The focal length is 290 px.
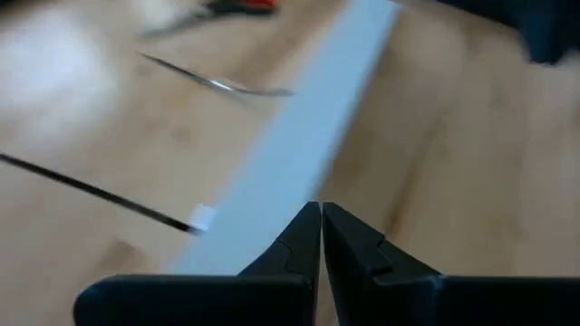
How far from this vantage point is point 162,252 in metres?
0.213

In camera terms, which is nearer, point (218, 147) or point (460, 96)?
point (218, 147)

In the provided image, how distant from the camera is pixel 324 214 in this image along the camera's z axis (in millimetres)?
94

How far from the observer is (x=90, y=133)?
266mm

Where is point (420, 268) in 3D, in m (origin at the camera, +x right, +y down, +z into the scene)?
(0.027, 0.021, 0.060)

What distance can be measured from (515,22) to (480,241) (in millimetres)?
374

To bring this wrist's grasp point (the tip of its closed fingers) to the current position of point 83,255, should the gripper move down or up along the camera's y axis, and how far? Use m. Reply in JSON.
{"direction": "down", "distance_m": 0.045}

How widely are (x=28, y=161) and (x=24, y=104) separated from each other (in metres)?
0.074

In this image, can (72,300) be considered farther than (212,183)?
No

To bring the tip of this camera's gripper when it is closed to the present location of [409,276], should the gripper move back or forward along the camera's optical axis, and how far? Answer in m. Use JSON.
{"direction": "back", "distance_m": 0.053}

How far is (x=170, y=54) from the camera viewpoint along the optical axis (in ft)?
1.097

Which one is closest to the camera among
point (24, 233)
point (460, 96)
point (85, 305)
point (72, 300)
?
point (85, 305)

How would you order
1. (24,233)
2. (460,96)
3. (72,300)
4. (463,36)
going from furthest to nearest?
(463,36) → (460,96) → (24,233) → (72,300)

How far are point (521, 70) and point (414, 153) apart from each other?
229mm

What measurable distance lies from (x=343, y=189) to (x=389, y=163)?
0.055 metres

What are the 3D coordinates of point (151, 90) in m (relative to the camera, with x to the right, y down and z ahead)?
(-0.145, -0.078, 0.302)

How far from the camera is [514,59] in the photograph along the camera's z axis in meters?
0.387

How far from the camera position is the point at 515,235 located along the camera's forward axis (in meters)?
0.242

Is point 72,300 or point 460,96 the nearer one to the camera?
point 72,300

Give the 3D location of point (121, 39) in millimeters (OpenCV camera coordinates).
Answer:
(-202, -150, 344)

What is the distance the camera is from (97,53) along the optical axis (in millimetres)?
327

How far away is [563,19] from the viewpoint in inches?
6.50

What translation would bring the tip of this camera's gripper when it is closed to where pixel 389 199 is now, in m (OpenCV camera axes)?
(0.073, 0.010, 0.143)

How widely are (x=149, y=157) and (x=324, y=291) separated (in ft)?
0.603

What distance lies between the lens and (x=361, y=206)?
24.6 cm

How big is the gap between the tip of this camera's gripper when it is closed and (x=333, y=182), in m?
0.150

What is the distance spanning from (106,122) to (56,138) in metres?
0.042
